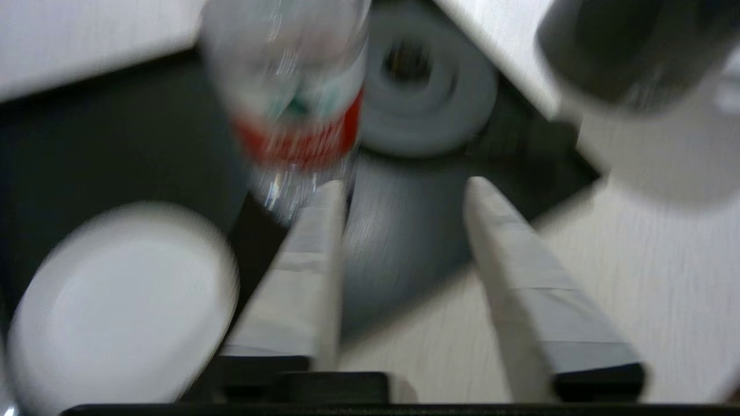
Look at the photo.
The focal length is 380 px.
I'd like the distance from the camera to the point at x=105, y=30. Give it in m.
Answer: Maybe 0.308 meters.
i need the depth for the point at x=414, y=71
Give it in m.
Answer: It's roughly 0.283 meters from the lens.
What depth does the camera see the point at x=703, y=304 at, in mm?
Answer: Approximately 243 millimeters.
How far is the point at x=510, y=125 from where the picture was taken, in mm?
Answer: The point at x=510, y=125 sits about 284 millimeters away.
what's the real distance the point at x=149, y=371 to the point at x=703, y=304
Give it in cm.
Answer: Estimated: 33.6 centimeters.
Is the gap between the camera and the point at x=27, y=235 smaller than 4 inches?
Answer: No
